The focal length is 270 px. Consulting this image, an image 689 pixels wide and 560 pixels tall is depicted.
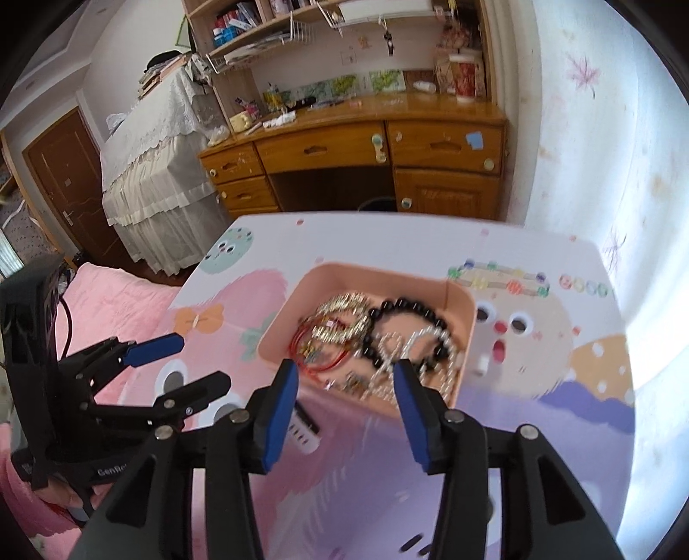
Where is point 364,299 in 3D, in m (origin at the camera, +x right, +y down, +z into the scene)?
(0.021, 0.003, 0.284)

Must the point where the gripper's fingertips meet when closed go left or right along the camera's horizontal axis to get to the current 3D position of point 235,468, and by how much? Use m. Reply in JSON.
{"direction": "left", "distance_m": 0.031}

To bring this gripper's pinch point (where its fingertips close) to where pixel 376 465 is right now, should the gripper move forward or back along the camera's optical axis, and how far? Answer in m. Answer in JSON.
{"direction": "forward", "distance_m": 0.057}

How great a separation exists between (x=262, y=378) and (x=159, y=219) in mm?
1518

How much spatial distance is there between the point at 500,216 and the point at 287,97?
46.85 inches

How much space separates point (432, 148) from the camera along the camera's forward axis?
0.637 meters

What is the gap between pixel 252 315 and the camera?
32.2 cm

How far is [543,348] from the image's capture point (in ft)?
0.682

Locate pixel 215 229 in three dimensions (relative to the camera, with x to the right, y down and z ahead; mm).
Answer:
(-685, -350, 1232)

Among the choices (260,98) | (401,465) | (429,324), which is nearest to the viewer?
(401,465)

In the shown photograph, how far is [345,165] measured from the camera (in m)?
0.786

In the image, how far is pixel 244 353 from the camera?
289mm

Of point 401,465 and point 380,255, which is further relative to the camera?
point 380,255

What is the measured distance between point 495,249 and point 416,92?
936 mm

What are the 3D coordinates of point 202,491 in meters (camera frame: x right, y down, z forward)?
(-0.148, 0.201, 0.186)

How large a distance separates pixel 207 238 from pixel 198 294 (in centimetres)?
100.9

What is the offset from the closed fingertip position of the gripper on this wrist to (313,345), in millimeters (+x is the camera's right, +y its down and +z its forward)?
(-34, 13, 135)

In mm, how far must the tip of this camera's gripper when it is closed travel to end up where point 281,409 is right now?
48

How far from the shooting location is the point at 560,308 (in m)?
0.226

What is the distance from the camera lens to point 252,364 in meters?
0.276

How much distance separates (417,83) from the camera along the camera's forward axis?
81.1 centimetres

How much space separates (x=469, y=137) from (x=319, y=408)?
0.727m

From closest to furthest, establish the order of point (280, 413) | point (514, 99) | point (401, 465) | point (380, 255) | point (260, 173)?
point (280, 413) < point (401, 465) < point (380, 255) < point (514, 99) < point (260, 173)

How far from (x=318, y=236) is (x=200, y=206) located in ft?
3.467

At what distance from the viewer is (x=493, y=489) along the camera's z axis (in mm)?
144

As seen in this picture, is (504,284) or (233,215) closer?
(504,284)

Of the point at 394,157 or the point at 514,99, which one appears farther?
the point at 394,157
